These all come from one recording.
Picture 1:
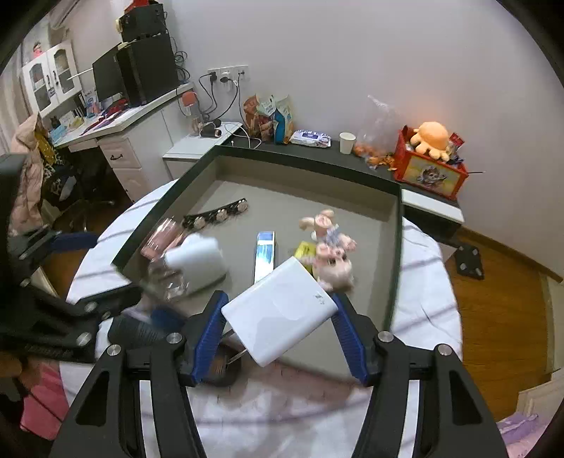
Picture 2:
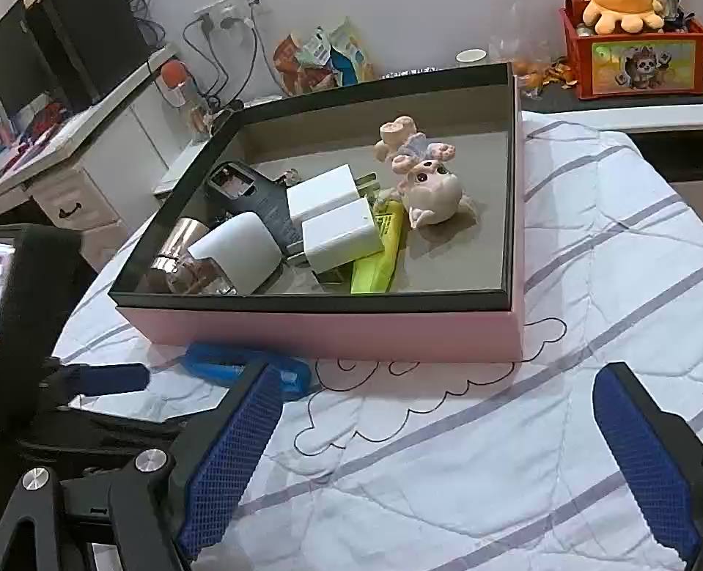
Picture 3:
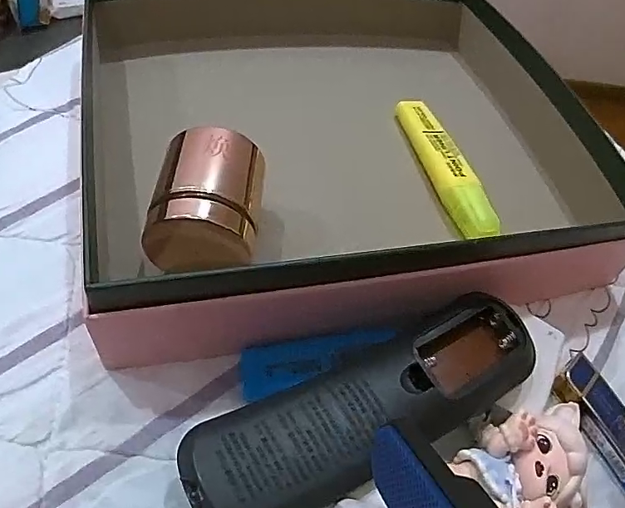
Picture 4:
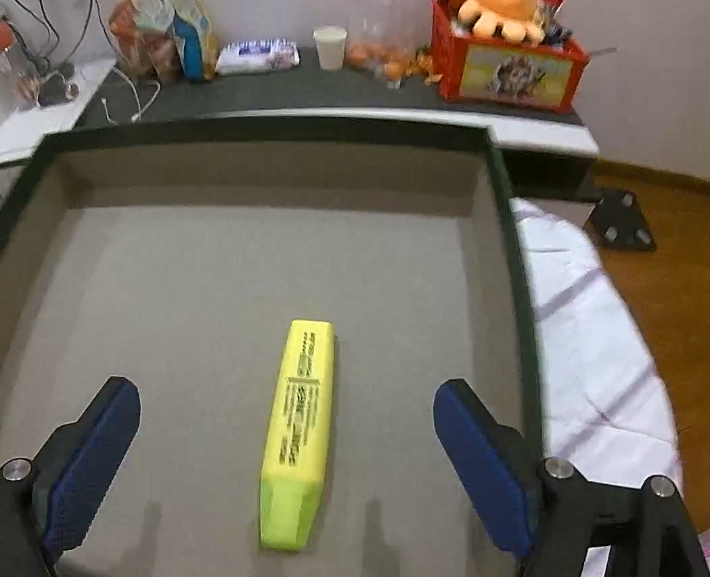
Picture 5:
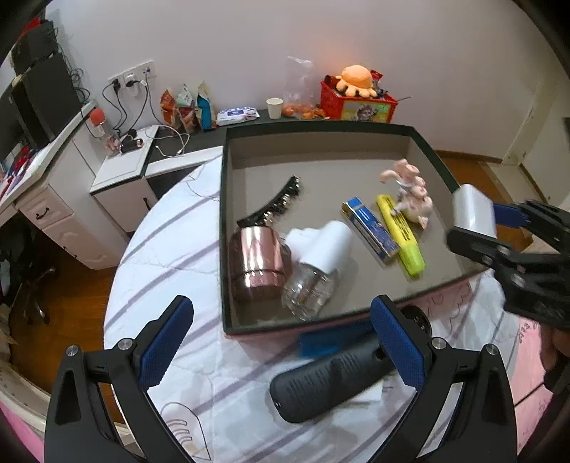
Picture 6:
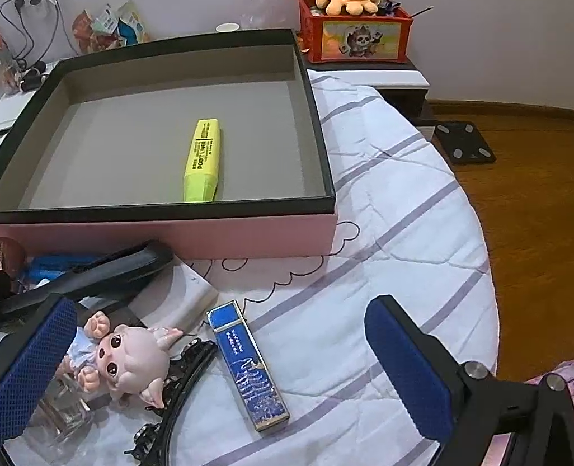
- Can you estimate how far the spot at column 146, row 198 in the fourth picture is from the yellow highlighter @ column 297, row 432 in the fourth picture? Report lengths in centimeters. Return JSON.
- {"estimate_cm": 18.4}
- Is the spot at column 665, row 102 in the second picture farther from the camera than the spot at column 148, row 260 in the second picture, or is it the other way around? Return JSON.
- {"estimate": "spot at column 665, row 102 in the second picture"}
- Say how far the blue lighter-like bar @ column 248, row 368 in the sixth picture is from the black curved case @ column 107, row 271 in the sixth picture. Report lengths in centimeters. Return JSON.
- {"estimate_cm": 9.8}
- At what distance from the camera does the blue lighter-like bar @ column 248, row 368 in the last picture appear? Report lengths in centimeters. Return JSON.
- {"estimate_cm": 18.4}
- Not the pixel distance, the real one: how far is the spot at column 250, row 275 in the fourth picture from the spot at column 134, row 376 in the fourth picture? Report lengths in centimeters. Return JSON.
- {"estimate_cm": 8.4}
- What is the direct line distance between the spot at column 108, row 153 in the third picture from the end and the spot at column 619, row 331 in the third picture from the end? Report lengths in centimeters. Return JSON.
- {"estimate_cm": 33.8}
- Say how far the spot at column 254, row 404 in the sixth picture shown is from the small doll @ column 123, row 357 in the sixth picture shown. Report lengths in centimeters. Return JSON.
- {"estimate_cm": 7.5}
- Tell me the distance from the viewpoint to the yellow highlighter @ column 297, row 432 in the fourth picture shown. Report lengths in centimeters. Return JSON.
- {"estimate_cm": 16.9}
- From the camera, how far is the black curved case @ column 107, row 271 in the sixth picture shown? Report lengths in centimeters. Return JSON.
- {"estimate_cm": 17.7}
